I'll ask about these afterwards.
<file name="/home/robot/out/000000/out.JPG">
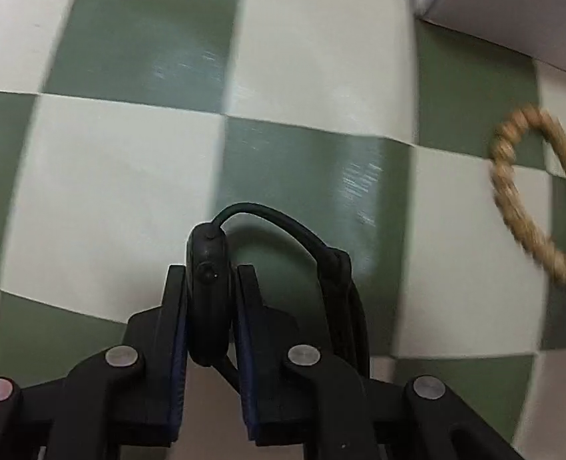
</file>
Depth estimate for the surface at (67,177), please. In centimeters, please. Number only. 13.3
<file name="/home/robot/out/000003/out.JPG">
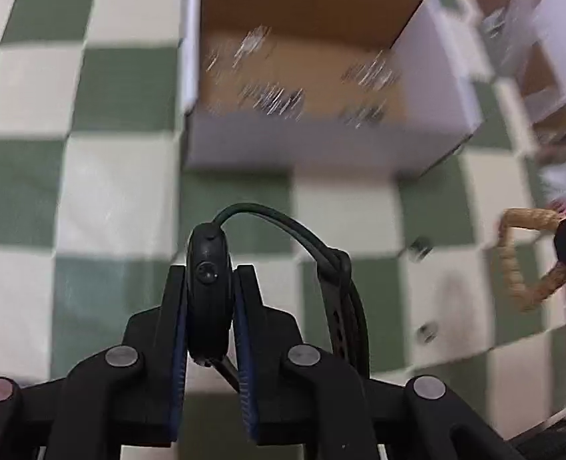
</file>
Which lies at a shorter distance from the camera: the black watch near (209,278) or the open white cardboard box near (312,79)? black watch
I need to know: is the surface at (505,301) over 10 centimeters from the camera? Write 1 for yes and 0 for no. 1
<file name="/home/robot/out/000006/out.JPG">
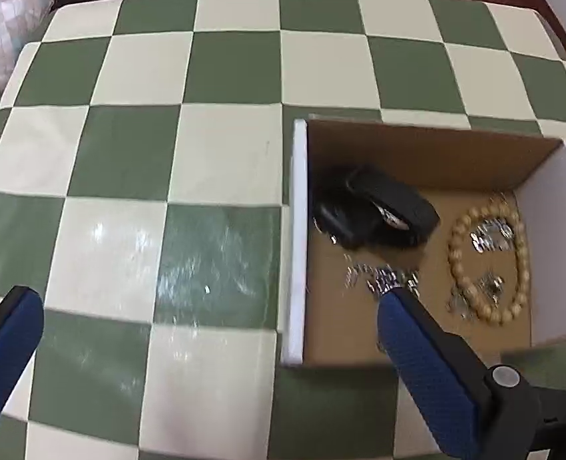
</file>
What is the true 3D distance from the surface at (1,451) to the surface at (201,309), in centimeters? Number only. 17.2
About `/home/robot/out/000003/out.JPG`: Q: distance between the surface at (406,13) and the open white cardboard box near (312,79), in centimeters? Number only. 9.6
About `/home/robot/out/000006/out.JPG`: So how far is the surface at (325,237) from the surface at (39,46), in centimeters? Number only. 30.9
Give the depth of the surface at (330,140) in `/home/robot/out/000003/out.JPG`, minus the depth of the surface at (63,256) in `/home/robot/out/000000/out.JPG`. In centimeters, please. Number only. 10.2
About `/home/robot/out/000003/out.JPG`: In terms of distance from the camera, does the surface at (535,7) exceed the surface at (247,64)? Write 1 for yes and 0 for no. 1
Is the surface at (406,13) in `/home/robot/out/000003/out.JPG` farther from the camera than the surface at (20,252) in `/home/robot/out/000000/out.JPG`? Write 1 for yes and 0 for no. 1
